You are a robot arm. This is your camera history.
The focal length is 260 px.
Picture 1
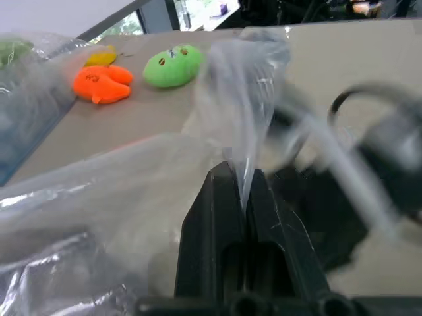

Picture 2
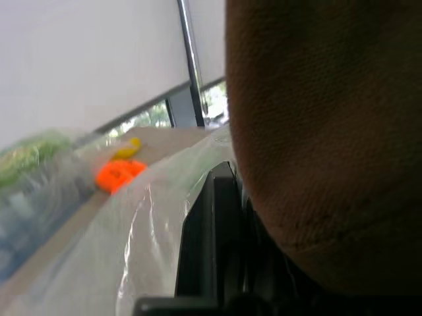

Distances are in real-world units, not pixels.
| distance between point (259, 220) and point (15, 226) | 36.5 cm. |
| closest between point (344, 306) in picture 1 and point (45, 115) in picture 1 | Point (344, 306) in picture 1. |
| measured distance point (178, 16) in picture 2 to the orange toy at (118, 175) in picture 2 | 73.9 cm. |
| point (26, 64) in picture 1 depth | 36.1 cm. |
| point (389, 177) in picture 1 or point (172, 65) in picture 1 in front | Point (389, 177) in picture 1. |
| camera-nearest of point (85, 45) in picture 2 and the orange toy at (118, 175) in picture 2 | The orange toy at (118, 175) in picture 2. |
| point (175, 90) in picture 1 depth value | 39.4 cm. |
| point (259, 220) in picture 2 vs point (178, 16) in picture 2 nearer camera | Point (259, 220) in picture 2. |
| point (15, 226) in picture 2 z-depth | 31.6 cm. |
